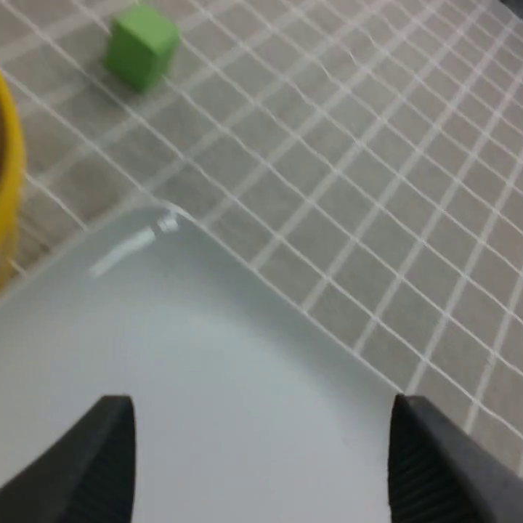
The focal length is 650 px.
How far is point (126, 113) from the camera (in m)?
0.401
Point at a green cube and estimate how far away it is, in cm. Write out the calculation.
Pixel: (144, 33)
Edges: (113, 27), (169, 66)
Size in the image = sqrt((169 - 113)^2 + (66 - 27)^2) = 68 px
Physical size ≈ 4.2 cm
Depth = focal length * physical size / size in the image = 650 * 4.2 / 68 = 40.1 cm
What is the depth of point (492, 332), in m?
0.446
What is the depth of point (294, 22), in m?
0.546
